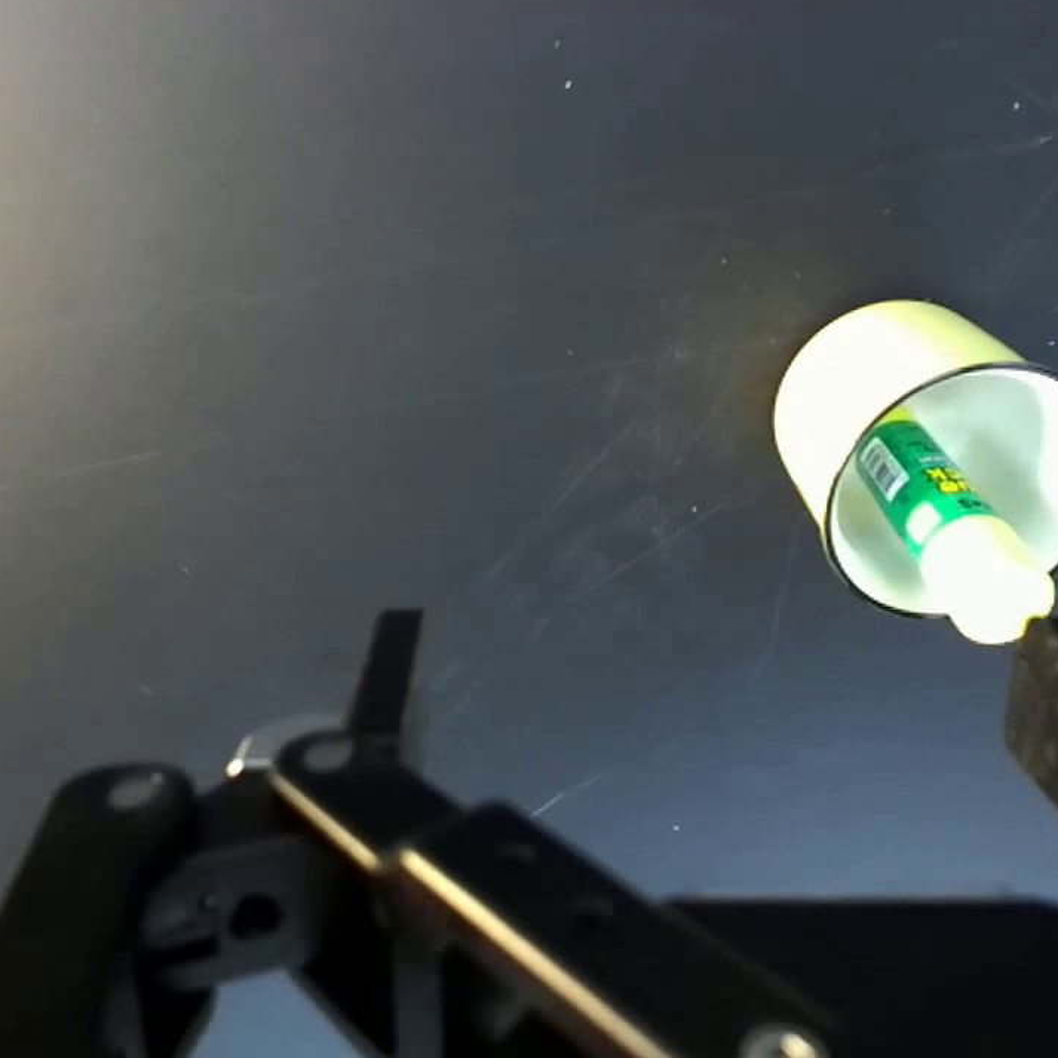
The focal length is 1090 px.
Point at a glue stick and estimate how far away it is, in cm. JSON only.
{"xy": [983, 573], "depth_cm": 33.3}
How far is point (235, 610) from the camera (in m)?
0.46
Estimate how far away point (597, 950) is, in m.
0.08
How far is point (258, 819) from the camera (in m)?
0.11
